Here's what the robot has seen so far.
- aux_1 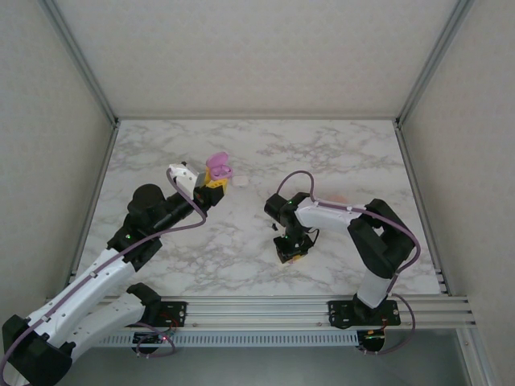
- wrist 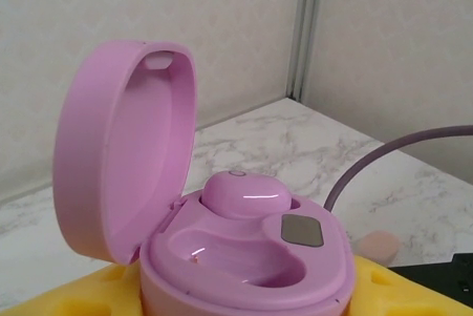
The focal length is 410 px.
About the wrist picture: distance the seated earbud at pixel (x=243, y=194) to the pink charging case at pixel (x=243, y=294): 0.033 meters.
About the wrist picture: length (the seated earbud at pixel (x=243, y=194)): 0.021 meters.
